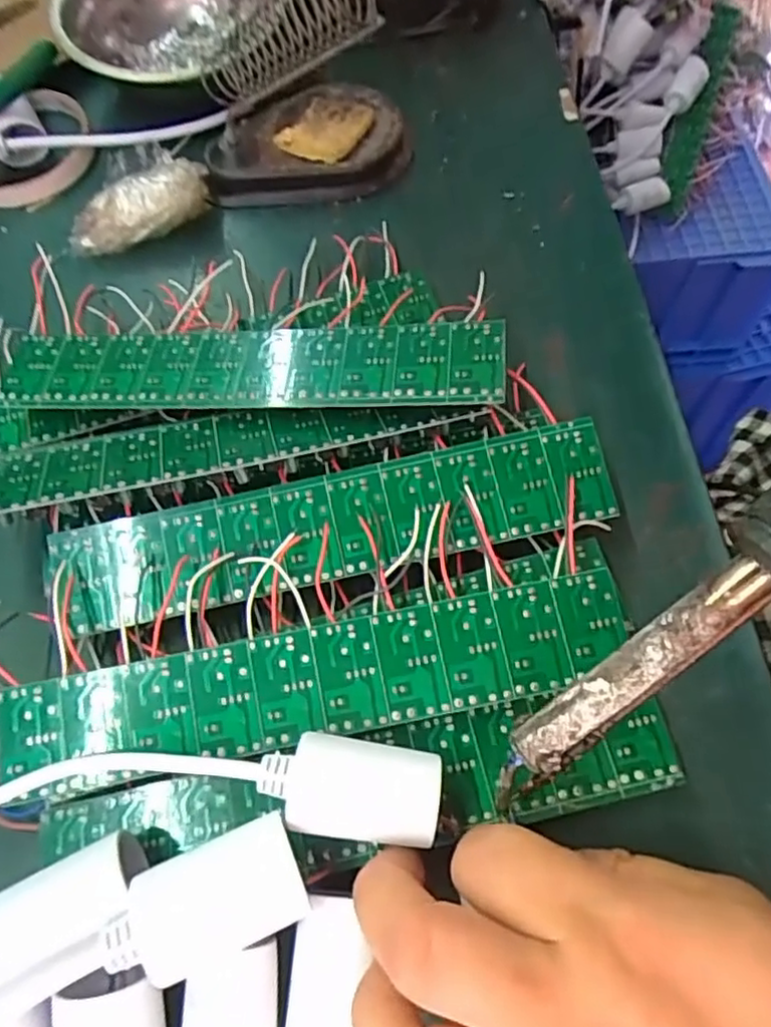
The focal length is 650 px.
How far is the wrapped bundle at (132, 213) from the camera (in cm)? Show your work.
Opposite edges: (70, 240), (207, 183)
True size ≈ 7.3 cm
Apparent size = √((207 − 70)² + (240 − 183)²) = 148 px
Distance = focal length × true size / apparent size = 650 × 7.3 / 148 = 32.1 cm
